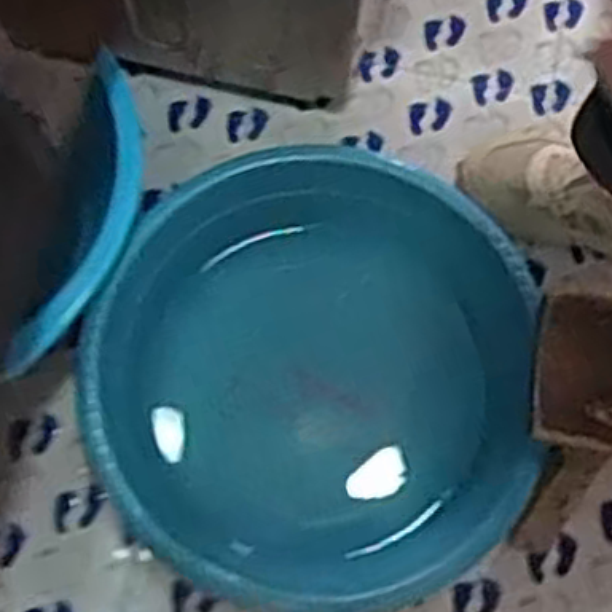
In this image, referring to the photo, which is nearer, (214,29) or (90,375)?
(90,375)

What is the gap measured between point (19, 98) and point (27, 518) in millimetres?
428

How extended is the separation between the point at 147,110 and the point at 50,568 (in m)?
0.450

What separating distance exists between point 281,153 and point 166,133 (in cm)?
20.6

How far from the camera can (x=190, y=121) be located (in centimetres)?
106.5

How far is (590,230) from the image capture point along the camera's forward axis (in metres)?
0.987

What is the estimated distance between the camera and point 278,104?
3.498ft

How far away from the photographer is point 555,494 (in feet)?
2.847

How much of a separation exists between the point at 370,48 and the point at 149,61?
0.762 ft

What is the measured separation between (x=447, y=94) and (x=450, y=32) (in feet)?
0.247

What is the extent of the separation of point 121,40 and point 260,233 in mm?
250

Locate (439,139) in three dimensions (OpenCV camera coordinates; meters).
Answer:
(0.136, -0.171, 1.066)

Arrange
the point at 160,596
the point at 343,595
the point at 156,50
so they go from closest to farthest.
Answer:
the point at 343,595 → the point at 160,596 → the point at 156,50

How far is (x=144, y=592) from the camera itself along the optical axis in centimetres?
94.0

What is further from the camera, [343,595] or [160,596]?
[160,596]

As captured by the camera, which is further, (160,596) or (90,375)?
(160,596)

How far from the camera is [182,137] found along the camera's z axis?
1059 mm

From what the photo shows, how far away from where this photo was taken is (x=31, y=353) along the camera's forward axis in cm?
84.8

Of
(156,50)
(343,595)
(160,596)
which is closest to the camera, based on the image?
(343,595)

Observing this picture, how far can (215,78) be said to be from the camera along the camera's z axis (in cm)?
106.8

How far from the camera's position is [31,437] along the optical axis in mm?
974

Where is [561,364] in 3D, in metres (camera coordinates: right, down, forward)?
(0.185, 0.041, 0.768)

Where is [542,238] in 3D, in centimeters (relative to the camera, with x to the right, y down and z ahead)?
(22.9, -6.7, 101.7)
